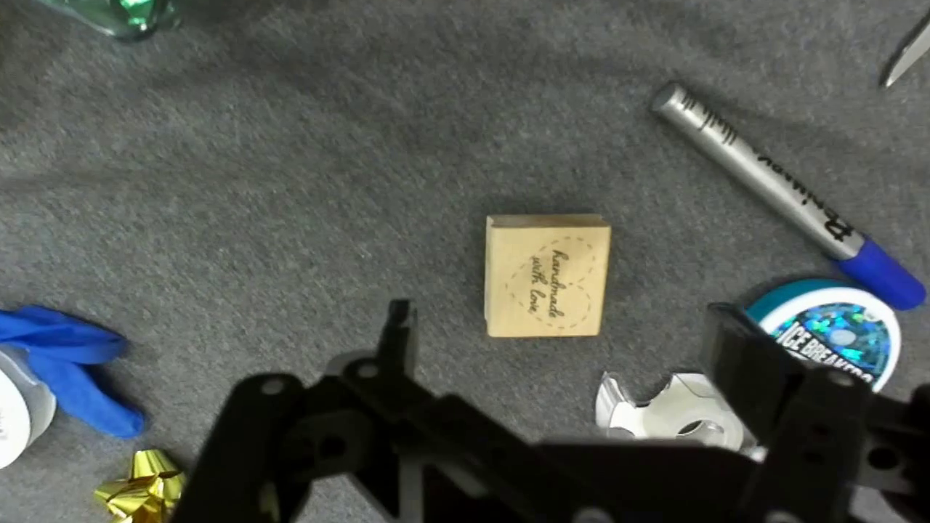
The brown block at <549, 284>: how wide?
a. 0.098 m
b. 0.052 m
b.
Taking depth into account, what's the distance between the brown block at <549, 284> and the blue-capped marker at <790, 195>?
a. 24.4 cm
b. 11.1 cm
b.
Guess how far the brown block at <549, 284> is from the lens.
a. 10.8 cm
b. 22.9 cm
b.
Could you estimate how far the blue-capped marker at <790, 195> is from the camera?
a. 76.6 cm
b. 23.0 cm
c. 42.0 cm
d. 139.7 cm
b.
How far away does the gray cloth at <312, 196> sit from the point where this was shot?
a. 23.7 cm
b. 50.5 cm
a.
